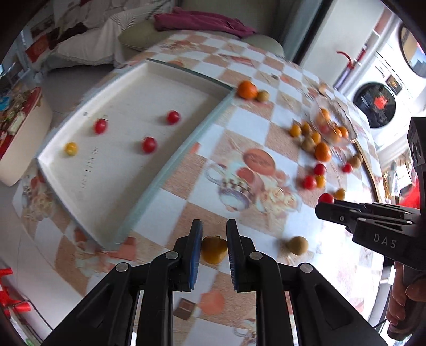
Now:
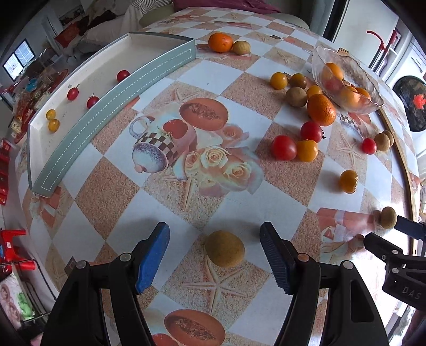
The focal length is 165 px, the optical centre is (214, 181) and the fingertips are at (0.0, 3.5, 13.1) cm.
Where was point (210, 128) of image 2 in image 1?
[267, 174]
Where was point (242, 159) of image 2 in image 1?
[290, 193]
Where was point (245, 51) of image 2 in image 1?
[265, 99]
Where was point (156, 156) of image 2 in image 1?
[241, 198]
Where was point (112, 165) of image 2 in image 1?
[202, 209]
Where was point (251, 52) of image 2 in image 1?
[268, 99]
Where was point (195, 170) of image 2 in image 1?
[269, 204]
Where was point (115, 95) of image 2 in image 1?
[188, 143]
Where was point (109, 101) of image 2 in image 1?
[183, 149]
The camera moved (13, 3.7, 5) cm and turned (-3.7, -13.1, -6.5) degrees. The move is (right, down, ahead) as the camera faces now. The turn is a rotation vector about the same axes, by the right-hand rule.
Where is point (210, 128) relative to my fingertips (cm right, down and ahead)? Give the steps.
Match in image 1: (267, 174)
Lens distortion: small
Without the rotation = (267, 174) rotated by (3.7, 13.1, 6.5) degrees = (314, 171)
Disparity in x = 314 − 210 = 104 px
Pixels from centre = 314 − 214 = 100 px
Depth = (focal length × move right − pixels from centre × move ahead) ÷ disparity = (165 × 13 − 100 × 5) ÷ 104 = (2145 − 500) ÷ 104 = 1645 ÷ 104 = 15.8 cm
Right of the camera ≈ -0.4 cm
Down from the camera ≈ -5.3 cm
From the fingertips = (right, down, depth) − fingertips = (-0.4, -5.3, 15.8) − (0.0, 3.5, 13.1) = (-0.4, -8.8, 2.7) cm
Between the fingers? no
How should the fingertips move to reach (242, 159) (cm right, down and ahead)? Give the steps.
Match in image 1: (290, 193)
Lens distortion: too large to triangulate
Depth by eye ≈ 14.0 cm
Right of the camera = (x − centre x) × depth ÷ focal length = (242 − 214) × 14.0 ÷ 165 = 2.4 cm
Down from the camera = (y − centre y) × depth ÷ focal length = (159 − 181) × 14.0 ÷ 165 = -1.9 cm
From the fingertips = (right, down, depth) − fingertips = (2.4, -1.9, 14.0) − (0.0, 3.5, 13.1) = (2.4, -5.4, 0.9) cm
Between the fingers? no
